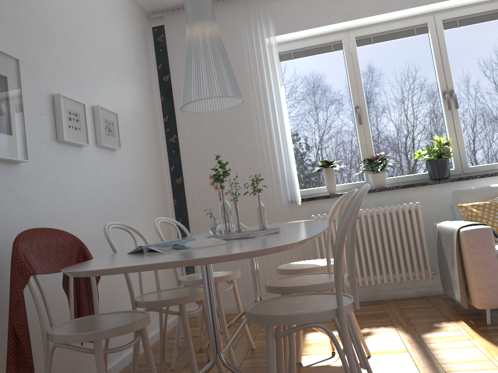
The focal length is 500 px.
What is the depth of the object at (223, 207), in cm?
273.9
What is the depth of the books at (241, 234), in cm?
210.7
